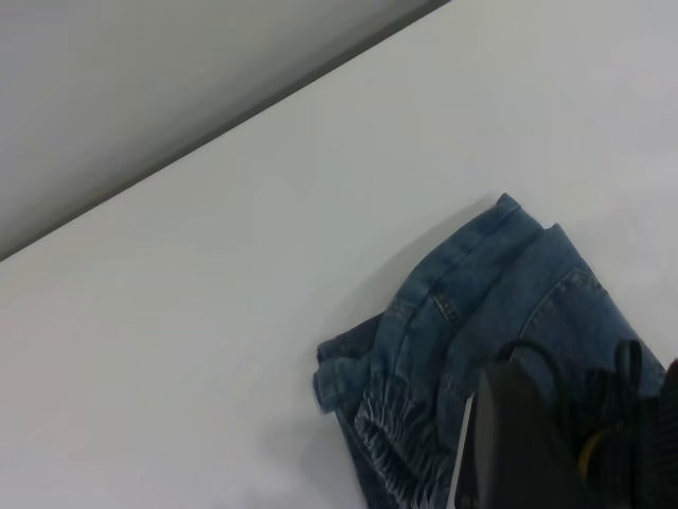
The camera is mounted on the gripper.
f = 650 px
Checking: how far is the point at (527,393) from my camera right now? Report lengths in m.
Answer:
0.112
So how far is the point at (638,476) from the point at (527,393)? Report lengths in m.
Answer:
0.030
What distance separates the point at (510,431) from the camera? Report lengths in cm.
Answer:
10.0
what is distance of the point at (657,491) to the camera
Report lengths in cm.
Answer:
11.2
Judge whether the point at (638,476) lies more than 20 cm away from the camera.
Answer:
no
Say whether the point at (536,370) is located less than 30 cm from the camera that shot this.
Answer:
no
